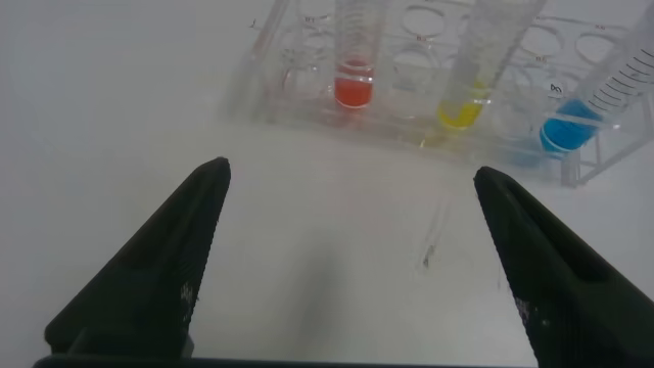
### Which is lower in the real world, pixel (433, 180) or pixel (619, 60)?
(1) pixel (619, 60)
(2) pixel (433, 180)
2

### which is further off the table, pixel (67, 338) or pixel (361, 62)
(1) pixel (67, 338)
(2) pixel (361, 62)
1

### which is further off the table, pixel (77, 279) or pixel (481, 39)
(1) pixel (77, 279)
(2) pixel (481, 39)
2

